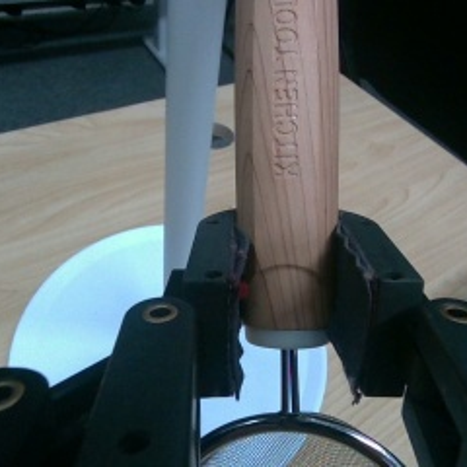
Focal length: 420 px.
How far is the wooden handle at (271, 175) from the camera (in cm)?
10.0
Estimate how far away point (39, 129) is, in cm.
42.4
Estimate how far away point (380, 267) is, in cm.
8.0
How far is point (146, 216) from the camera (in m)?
0.371
